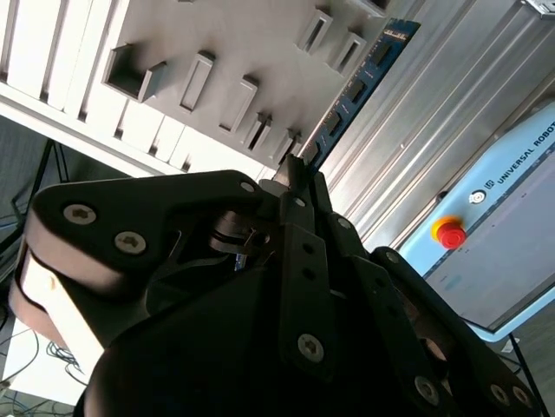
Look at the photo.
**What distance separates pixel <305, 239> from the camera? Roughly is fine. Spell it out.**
ten centimetres

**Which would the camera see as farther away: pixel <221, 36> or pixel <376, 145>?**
pixel <376, 145>

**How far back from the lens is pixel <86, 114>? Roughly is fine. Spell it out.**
thirty-six centimetres

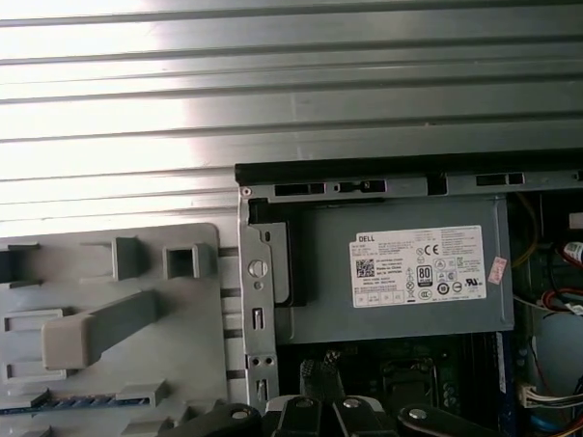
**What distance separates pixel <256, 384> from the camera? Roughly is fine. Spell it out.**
twenty centimetres

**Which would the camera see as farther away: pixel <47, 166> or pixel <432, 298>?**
pixel <47, 166>

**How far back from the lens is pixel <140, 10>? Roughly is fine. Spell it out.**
thirty-nine centimetres

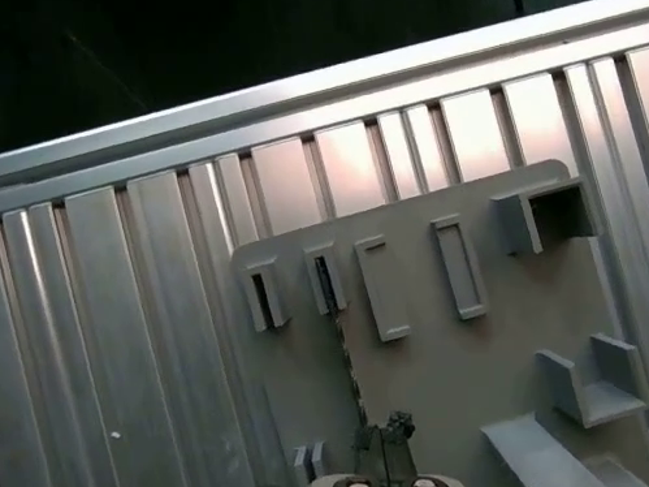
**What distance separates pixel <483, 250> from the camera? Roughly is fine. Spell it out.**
thirty centimetres

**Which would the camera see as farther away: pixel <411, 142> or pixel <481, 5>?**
pixel <481, 5>

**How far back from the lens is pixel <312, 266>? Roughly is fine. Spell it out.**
twenty-nine centimetres

